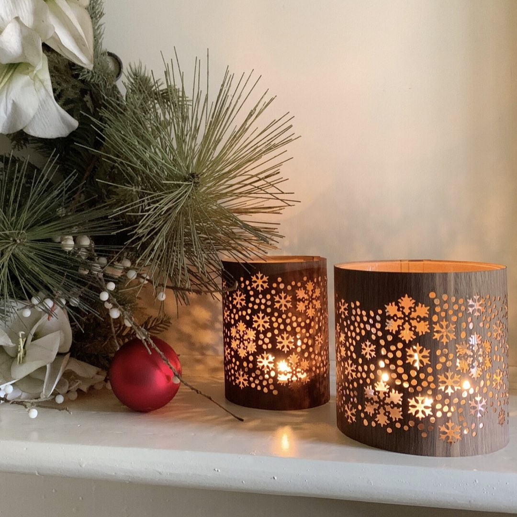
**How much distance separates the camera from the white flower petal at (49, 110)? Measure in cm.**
Approx. 62.8cm.

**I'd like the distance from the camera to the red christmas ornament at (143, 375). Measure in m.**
Approx. 0.605m.

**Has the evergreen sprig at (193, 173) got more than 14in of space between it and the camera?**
Yes.

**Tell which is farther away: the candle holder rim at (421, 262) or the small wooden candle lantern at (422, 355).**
The candle holder rim.

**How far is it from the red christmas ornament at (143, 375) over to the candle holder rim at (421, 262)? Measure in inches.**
Approx. 9.2in.

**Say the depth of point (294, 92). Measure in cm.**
Approx. 70.2cm.

